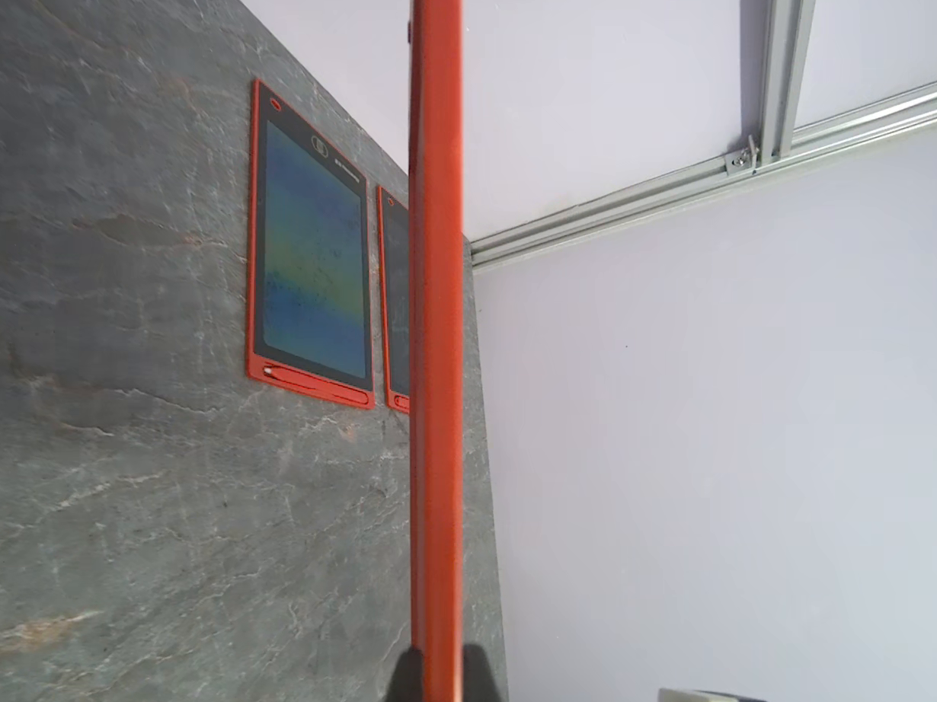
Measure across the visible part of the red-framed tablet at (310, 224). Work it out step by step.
Physical size: about 22.5 cm
Edges: (310, 125), (310, 395)
Size in the image = 395 - 125 = 270 px
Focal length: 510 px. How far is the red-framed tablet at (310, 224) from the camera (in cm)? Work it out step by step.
Distance = focal length * physical size / size in the image = 510 * 22.5 / 270 = 42.5 cm
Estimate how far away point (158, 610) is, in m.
0.264
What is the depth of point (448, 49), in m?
0.057
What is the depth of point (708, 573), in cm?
62.4
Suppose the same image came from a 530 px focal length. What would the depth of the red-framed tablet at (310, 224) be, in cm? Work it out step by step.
Distance = focal length * physical size / size in the image = 530 * 22.5 / 270 = 44.2 cm
